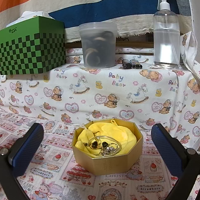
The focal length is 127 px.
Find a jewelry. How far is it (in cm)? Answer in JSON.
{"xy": [104, 147], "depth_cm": 21.3}
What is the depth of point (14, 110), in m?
0.35
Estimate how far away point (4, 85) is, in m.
0.33
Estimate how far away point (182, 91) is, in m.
0.23
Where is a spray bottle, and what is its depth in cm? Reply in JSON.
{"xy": [166, 36], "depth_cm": 25.6}
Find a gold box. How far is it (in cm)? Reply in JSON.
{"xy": [107, 163], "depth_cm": 15.7}
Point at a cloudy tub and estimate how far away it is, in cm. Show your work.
Position in the image: (98, 46)
Edges: (81, 46), (115, 44)
Span in the image = √((115 - 81)² + (46 - 44)²) = 34 px
Real span ≈ 7.8 cm
Distance from the camera = focal length · real span / span in the image = 127 · 7.8 / 34 = 29.1 cm
